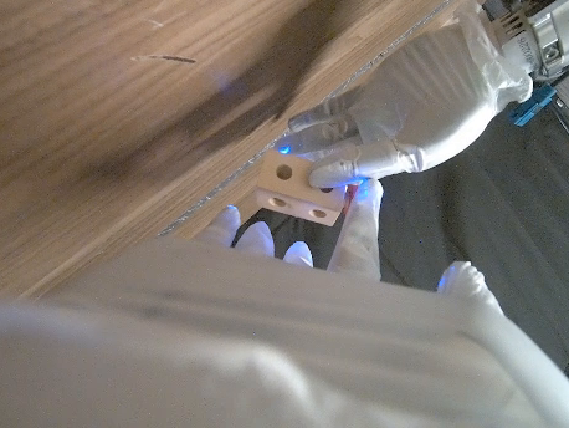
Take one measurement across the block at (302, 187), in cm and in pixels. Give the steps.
Actual size ≈ 3.9 cm
Edges: (294, 217), (310, 162)
Size in pixels = √((310 − 294)² + (217 − 162)²) = 57 px
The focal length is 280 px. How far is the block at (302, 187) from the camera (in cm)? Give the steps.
Depth = focal length × actual size ÷ size in pixels = 280 × 3.9 ÷ 57 = 19.2 cm
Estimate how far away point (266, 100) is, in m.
0.259
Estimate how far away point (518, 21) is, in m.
0.177
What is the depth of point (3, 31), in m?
0.092
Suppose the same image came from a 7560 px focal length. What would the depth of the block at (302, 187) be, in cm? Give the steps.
Depth = focal length × actual size ÷ size in pixels = 7560 × 3.9 ÷ 57 = 517.3 cm
